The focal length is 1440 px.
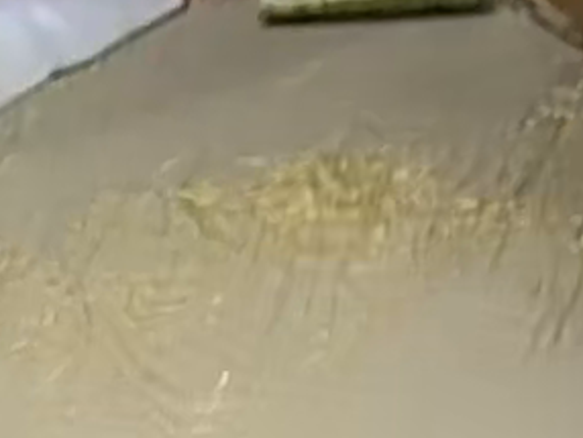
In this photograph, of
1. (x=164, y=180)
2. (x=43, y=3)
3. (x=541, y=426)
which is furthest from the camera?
(x=43, y=3)

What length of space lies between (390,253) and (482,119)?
137 mm

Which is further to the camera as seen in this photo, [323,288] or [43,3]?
[43,3]

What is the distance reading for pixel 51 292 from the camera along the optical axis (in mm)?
733

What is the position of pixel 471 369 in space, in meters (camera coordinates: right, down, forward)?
(0.081, 0.068, 0.655)

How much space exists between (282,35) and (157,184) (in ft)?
0.608

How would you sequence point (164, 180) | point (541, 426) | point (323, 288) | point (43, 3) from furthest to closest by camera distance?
point (43, 3) > point (164, 180) > point (323, 288) > point (541, 426)

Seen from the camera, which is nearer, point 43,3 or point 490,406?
point 490,406

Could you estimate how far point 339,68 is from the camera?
35.37 inches

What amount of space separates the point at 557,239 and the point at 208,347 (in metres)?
0.183

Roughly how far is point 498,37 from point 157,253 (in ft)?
0.943

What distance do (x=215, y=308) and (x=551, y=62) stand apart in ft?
0.950

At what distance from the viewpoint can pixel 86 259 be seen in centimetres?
75.3

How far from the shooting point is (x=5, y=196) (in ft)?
2.660

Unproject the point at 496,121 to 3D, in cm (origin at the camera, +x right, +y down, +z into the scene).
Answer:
(11.5, -5.5, 82.8)

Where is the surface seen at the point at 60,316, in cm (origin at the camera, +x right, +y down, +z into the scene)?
(-11.6, 4.9, 71.3)

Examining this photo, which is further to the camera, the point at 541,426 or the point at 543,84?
the point at 543,84

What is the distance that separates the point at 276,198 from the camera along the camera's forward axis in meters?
0.778

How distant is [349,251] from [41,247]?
6.54 inches

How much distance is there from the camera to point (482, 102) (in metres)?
0.848

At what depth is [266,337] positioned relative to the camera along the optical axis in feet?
2.261

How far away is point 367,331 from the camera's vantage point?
0.686m

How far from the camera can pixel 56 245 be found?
0.766 meters
